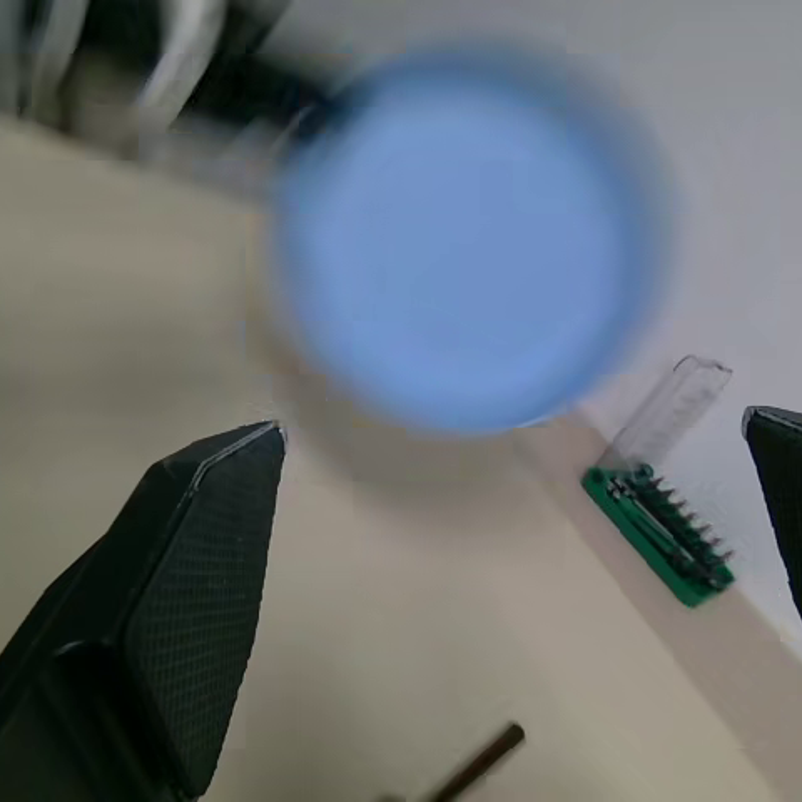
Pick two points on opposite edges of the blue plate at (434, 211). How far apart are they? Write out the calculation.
Physical size ≈ 18.4 cm
Endpoints: (328, 125), (618, 359)
Size in pixels = √((618 - 328)² + (359 - 125)²) = 373 px
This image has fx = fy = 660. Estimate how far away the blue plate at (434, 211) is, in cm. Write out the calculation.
Depth = focal length × physical size / size in pixels = 660 × 18.4 / 373 = 32.6 cm
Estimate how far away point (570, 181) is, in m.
0.331
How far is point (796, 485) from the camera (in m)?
0.087
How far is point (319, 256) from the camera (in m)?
0.327
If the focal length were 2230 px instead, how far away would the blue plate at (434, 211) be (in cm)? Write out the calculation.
Depth = focal length × physical size / size in pixels = 2230 × 18.4 / 373 = 110.0 cm
